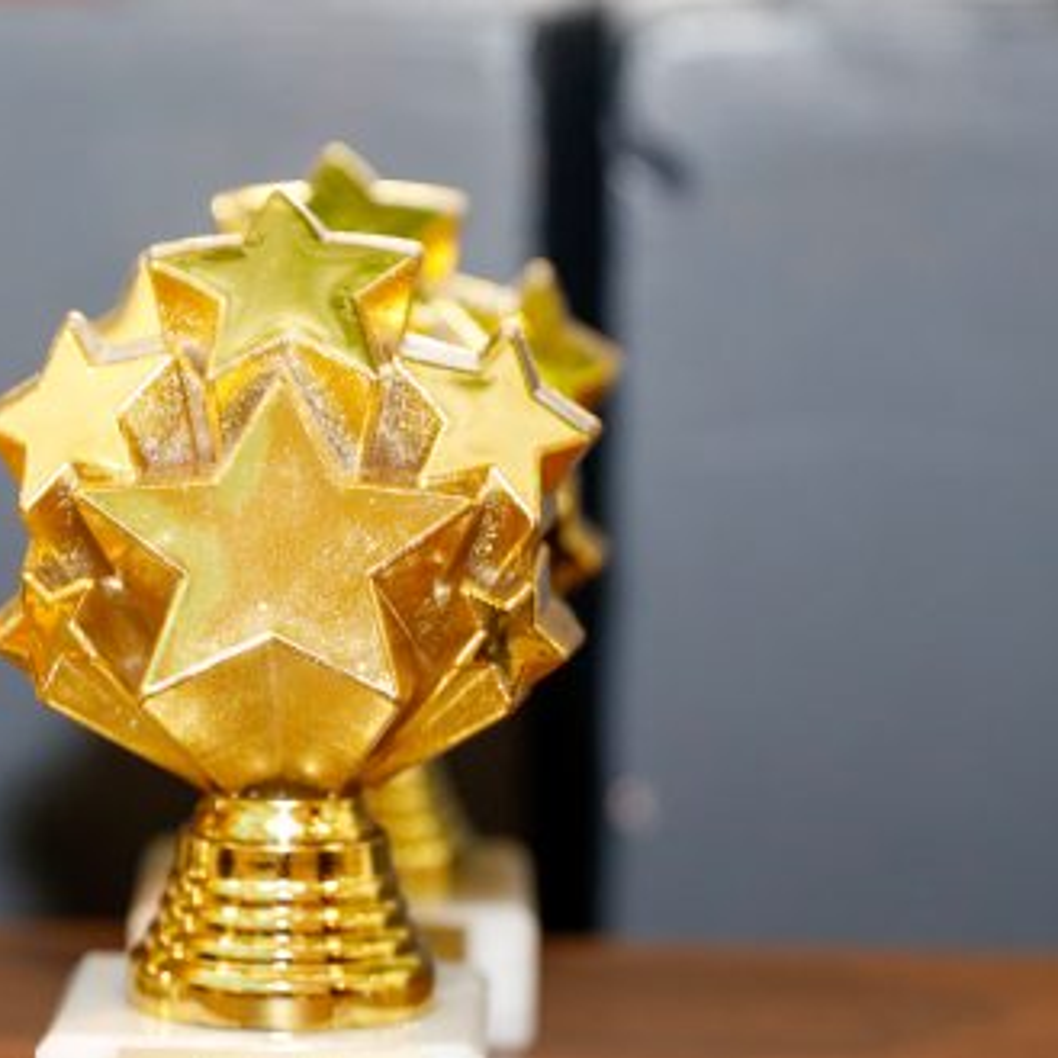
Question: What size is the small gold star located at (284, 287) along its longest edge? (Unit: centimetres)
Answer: Along its longest axis, the small gold star located at (284, 287) measures 3.1 cm.

